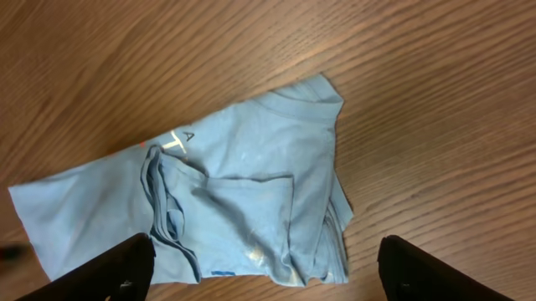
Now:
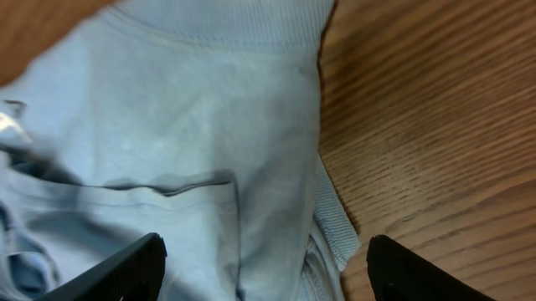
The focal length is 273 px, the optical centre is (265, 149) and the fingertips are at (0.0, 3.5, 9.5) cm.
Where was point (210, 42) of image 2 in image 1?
[292, 116]
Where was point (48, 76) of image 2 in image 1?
[210, 123]
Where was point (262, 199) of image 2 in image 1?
[306, 185]
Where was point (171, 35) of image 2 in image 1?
[276, 112]
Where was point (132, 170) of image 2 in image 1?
[240, 169]
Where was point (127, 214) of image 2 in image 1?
[233, 192]
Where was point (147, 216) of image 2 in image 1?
[244, 193]
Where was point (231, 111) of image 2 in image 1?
[296, 144]
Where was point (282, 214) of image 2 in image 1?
[315, 193]
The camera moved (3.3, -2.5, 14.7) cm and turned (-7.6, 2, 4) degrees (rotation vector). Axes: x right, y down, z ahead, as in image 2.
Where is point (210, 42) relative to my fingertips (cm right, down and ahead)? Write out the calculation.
Match in image 1: (292, 116)
Lens distortion: small
Corrected for the turn = (292, 116) rotated by (7.6, -2, -4) degrees = (279, 77)
Shift in x = 279 - 210 = 69 px
Pixels from centre = 279 - 265 = 14 px
Depth = (focal length * move right - pixels from centre * move ahead) / shift = (273 * 3.3 - 14 * 14.7) / 69 = (900.9 - 205.8) / 69 = 695.1 / 69 = 10.1 cm
Right of the camera = (x - centre x) * depth / focal length = (210 - 265) * 10.1 / 273 = -2.0 cm
Down from the camera = (y - centre y) * depth / focal length = (42 - 149) * 10.1 / 273 = -4.0 cm
From the fingertips = (right, down, depth) - fingertips = (-2.0, -4.0, 10.1) - (0.0, 3.5, 9.5) = (-2.0, -7.5, 0.6) cm
If I closed now, would that point be between the fingertips? no
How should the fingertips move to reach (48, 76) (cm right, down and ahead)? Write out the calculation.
Match in image 1: (210, 123)
Lens distortion: small
Corrected for the turn = (210, 123) rotated by (7.6, -2, -4) degrees = (196, 90)
Shift in x = 196 - 48 = 148 px
Pixels from centre = 196 - 265 = -69 px
Depth = (focal length * move right - pixels from centre * move ahead) / shift = (273 * 3.3 - (-69) * 14.7) / 148 = (900.9 - (-1014.3)) / 148 = 1915.2 / 148 = 12.9 cm
Right of the camera ~ -10.4 cm
Down from the camera ~ -3.5 cm
From the fingertips = (right, down, depth) - fingertips = (-10.4, -3.5, 12.9) - (0.0, 3.5, 9.5) = (-10.4, -7.0, 3.4) cm
If I closed now, would that point be between the fingertips? no
